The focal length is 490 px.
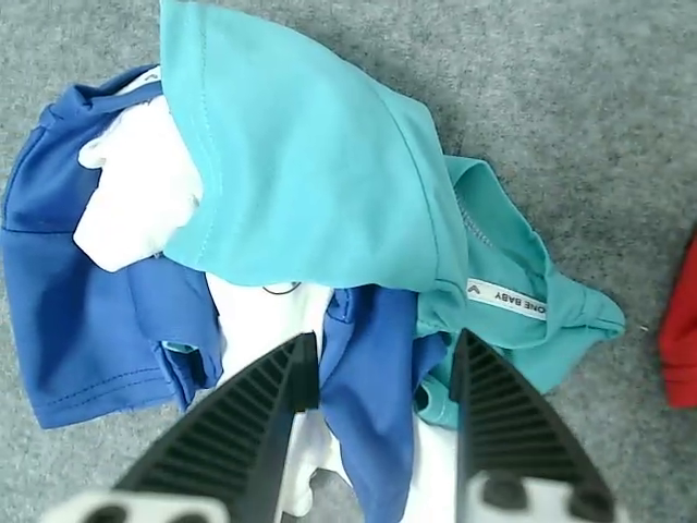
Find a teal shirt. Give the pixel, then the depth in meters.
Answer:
[317, 163], 0.169 meters

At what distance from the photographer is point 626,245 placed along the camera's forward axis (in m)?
0.234

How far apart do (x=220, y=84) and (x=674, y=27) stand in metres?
0.218

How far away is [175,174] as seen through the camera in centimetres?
18.4

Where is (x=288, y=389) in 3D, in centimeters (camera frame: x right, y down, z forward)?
(-1.4, 2.9, 11.3)

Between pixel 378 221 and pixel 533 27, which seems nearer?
pixel 378 221

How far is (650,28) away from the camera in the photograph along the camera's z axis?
0.778 feet

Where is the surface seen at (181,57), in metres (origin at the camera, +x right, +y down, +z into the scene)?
(-0.059, -0.073, 0.175)

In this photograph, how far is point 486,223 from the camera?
0.239 meters

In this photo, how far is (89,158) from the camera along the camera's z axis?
7.56 inches

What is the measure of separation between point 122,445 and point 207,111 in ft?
0.647

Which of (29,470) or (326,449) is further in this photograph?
(29,470)

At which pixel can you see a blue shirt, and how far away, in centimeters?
(88, 295), 23.5 centimeters

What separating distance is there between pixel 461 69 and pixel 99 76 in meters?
0.203

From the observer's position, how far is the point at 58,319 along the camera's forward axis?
22.8 centimetres

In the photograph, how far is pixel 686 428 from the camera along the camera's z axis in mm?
227

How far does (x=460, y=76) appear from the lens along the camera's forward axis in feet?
0.822

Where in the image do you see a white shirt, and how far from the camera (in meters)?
[136, 201], 0.185 meters

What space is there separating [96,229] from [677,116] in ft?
0.864

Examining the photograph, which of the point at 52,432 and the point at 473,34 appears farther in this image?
the point at 52,432
